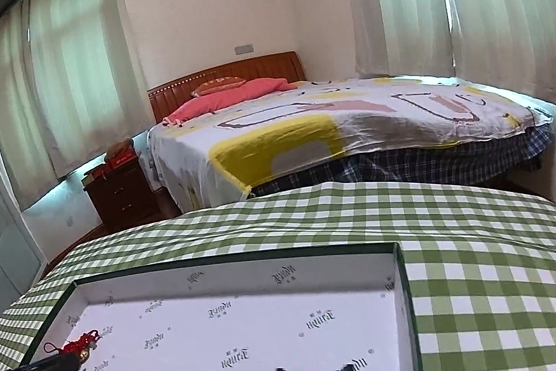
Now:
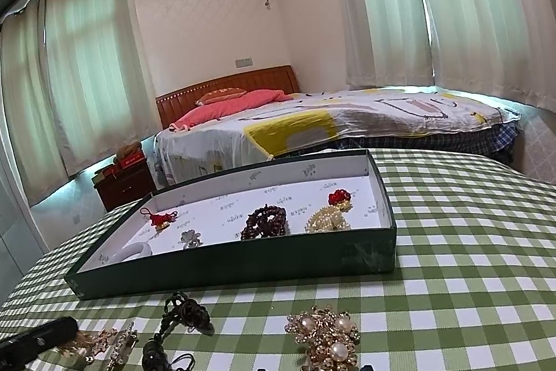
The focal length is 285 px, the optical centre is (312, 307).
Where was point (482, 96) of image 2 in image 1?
[510, 93]
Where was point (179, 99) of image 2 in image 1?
[173, 90]
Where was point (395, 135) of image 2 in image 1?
[420, 145]
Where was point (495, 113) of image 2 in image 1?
[527, 114]
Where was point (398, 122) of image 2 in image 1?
[423, 129]
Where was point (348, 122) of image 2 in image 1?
[359, 131]
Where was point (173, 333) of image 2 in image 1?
out of view
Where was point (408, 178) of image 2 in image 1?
[464, 296]
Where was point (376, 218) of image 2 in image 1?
out of view
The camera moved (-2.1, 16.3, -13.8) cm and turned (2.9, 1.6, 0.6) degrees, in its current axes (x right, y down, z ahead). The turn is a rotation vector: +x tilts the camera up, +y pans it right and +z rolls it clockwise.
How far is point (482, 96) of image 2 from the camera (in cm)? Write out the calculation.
In image 1: (510, 93)
Lens distortion: too large to triangulate
Estimated depth ≈ 101.0 cm
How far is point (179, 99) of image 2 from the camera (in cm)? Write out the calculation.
In image 1: (173, 90)
Lens distortion: too large to triangulate
Estimated depth ≈ 175.0 cm
